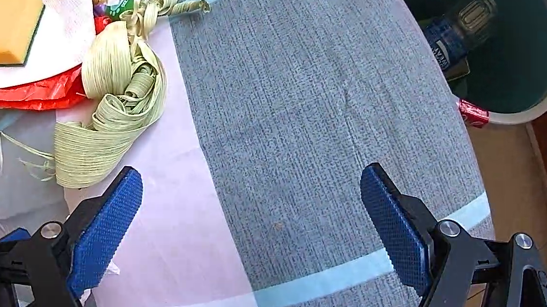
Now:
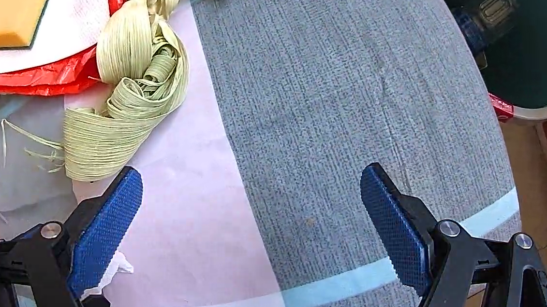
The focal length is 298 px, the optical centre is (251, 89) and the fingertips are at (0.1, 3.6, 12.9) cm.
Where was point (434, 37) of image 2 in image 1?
[398, 49]
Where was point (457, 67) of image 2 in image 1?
[421, 77]
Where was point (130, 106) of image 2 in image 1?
[112, 120]
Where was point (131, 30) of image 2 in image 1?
[112, 51]
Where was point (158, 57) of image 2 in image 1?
[138, 74]
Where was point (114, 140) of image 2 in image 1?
[98, 151]
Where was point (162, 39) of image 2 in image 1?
[141, 58]
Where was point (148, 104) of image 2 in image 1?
[129, 118]
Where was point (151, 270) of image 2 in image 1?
[135, 272]
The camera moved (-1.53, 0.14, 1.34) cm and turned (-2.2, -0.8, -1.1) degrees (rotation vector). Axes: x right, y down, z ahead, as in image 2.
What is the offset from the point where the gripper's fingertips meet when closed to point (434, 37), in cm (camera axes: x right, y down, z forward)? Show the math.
Same point in image 1: (398, 49)
Lens distortion: too large to triangulate
Depth by eye ≈ 15.1 cm
Right of the camera ≈ 10.9 cm
Down from the camera ≈ -3.1 cm
Offset = (right, down, depth) − fingertips = (10.9, -3.1, 15.1) − (0.1, 3.6, 12.9) = (10.8, -6.7, 2.2) cm
Would closing now pinch that exact spot? no
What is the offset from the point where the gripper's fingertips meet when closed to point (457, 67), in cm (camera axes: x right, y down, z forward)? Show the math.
Same point in image 1: (421, 77)
Lens distortion: too large to triangulate
Depth by eye ≈ 14.2 cm
Right of the camera ≈ 11.9 cm
Down from the camera ≈ -1.2 cm
Offset = (right, down, depth) − fingertips = (11.9, -1.2, 14.2) − (0.1, 3.6, 12.9) = (11.8, -4.8, 1.3) cm
Would closing now pinch that exact spot? no
